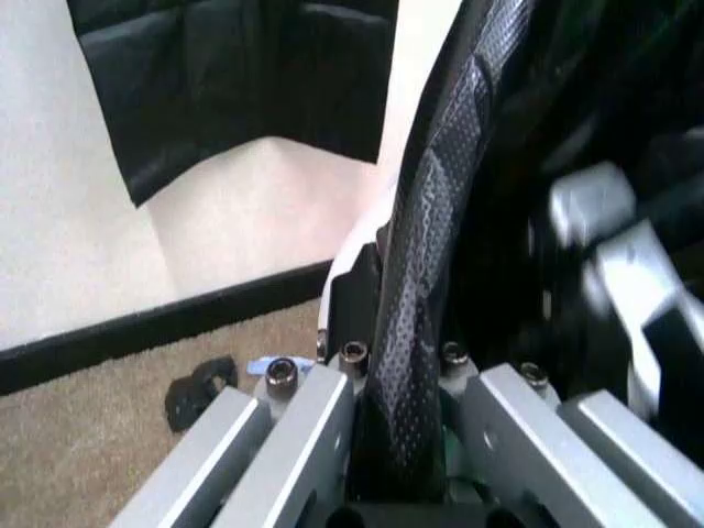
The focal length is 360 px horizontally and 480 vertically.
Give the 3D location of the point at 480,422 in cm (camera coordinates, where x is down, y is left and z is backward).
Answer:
(2.7, -3.0, -8.3)

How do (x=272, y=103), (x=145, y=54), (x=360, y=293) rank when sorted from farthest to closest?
(x=272, y=103) → (x=145, y=54) → (x=360, y=293)

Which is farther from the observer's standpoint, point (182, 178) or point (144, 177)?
point (182, 178)

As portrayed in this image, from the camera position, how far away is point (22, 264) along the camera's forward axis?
1.198 feet

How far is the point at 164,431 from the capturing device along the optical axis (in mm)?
428

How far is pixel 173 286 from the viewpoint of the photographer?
0.463 m

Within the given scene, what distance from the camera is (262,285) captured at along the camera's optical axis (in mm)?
520

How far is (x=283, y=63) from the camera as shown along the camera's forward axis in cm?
37.6

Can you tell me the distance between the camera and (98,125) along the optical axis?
0.338 m

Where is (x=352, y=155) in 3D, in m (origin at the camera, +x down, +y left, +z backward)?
(-0.095, -0.002, -0.409)

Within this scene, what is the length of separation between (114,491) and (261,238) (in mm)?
271

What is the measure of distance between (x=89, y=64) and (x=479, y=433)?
1.049ft

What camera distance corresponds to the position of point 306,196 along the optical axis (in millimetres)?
482

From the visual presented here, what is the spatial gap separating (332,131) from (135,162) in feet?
0.648

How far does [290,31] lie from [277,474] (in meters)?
0.365

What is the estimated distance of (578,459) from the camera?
6.3 centimetres

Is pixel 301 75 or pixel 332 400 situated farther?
pixel 301 75

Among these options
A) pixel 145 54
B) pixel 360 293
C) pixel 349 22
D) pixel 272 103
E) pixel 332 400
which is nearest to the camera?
pixel 332 400

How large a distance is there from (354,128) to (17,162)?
32.1 cm

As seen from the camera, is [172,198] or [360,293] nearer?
[360,293]

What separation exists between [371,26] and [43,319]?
44.1 cm

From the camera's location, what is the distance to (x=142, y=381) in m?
0.462

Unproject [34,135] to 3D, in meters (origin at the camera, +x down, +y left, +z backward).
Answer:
(-0.089, 0.286, -0.319)
